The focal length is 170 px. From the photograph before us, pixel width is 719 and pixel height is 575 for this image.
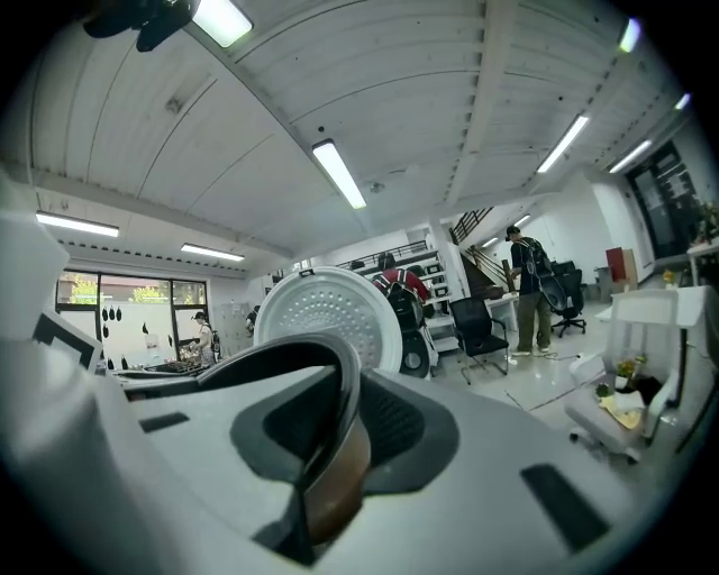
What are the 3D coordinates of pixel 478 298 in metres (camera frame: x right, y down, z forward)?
(1.798, 0.148, 2.049)

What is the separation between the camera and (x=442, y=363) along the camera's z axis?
2.341m

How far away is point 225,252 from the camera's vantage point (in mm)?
2595

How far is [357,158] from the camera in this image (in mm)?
1773

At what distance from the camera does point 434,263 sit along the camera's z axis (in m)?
2.912

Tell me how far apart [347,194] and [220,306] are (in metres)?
3.895

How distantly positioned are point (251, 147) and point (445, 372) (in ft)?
11.701

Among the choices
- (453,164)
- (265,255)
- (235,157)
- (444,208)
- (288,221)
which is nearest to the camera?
(235,157)

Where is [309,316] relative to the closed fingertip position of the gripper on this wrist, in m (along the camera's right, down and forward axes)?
(-0.065, -0.002, 0.190)

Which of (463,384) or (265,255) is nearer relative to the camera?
(463,384)

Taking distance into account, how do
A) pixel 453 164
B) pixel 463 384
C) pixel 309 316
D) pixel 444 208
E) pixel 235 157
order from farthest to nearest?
pixel 444 208, pixel 453 164, pixel 463 384, pixel 235 157, pixel 309 316

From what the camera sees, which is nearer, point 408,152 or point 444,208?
point 408,152

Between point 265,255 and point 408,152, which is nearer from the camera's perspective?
point 408,152

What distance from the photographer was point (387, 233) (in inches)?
138.21

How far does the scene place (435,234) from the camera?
3168 millimetres

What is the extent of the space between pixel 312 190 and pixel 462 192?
285.1 cm

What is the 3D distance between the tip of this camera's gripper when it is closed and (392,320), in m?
0.168

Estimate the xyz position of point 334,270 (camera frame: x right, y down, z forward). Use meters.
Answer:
(-0.026, -0.030, 0.285)

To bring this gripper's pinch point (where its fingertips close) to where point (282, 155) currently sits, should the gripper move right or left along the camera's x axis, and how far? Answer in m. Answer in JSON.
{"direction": "left", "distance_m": 0.707}

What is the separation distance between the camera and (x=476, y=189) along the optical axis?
264.6cm

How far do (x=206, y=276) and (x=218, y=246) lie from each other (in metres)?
1.438

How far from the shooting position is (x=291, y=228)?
10.001 ft

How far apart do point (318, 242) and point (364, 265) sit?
1308 millimetres

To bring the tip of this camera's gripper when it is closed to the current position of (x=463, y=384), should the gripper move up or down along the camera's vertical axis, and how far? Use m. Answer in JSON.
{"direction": "down", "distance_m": 1.105}

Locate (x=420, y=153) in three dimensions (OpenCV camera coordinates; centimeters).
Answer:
(92.5, -175.2, 177.7)

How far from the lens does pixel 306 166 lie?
5.645 feet

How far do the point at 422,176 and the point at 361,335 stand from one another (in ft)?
9.566
